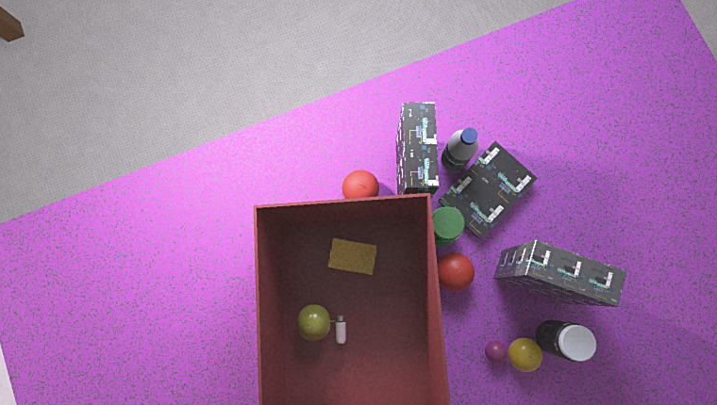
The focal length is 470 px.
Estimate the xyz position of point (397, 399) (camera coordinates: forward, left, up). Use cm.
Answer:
(94.3, -7.9, -39.6)

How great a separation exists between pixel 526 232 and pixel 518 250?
0.473 ft

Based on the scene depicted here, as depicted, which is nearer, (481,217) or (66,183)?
(481,217)

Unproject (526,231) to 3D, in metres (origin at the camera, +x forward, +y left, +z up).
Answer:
(1.003, -0.360, -0.061)

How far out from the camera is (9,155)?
6.060 ft

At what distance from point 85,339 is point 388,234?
2.173 ft

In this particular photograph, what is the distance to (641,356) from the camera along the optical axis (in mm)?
952

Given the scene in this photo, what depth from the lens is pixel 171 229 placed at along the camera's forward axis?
1.02 meters

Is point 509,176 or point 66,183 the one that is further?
point 66,183

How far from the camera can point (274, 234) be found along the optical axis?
37.04 inches

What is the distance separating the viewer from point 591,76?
1.06 metres

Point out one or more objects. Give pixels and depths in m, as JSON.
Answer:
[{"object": "box", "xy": [560, 274], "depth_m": 0.782}, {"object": "jar", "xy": [566, 340], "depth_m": 0.835}, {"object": "book", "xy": [488, 189], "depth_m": 0.985}, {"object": "sponge", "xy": [352, 256], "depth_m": 0.961}]

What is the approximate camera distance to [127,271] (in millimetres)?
1003

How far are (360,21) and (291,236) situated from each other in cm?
123.6

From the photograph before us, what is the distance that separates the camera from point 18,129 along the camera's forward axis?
1866 mm

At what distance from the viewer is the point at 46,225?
102.5 cm

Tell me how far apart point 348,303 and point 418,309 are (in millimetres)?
145
